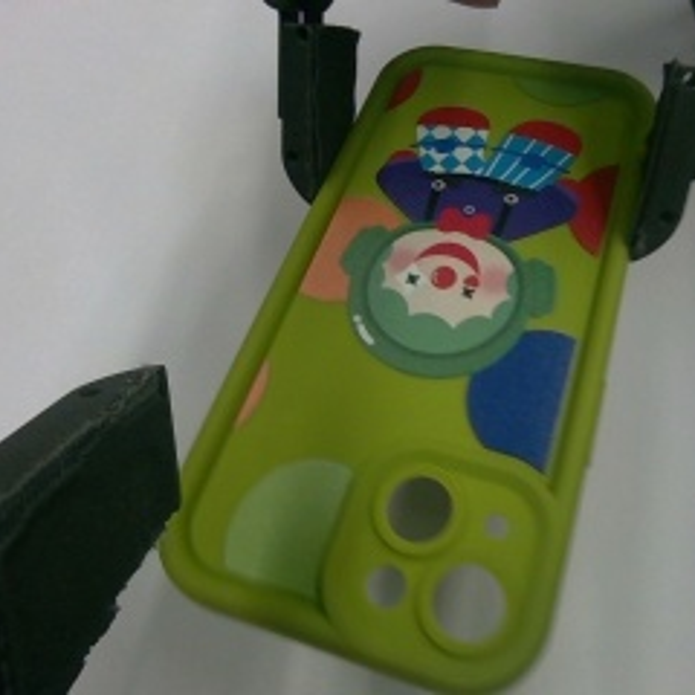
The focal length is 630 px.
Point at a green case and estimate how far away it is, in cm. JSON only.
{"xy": [386, 467], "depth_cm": 11.8}
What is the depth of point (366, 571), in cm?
11.0
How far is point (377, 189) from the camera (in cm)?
15.2
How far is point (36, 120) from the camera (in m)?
0.27
